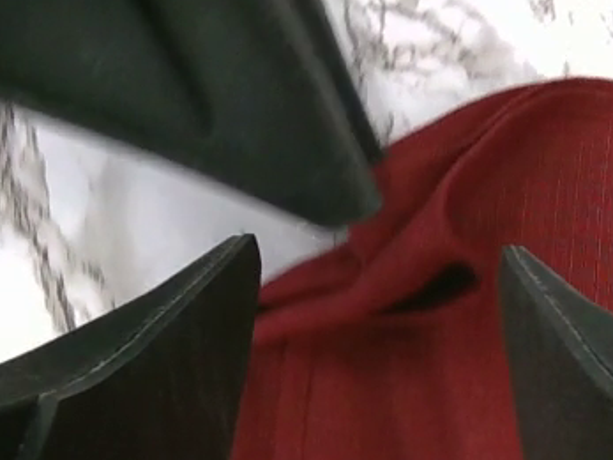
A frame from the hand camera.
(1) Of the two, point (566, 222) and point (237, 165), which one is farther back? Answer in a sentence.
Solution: The farther one is point (566, 222).
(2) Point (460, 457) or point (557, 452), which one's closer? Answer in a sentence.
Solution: Pretty sure it's point (557, 452).
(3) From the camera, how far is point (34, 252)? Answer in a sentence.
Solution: It's 0.264 m away.
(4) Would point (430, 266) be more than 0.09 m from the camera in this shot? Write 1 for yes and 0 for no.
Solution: 1
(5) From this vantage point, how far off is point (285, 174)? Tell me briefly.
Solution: 0.137 m or so.
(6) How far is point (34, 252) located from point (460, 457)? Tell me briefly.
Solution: ~0.165 m
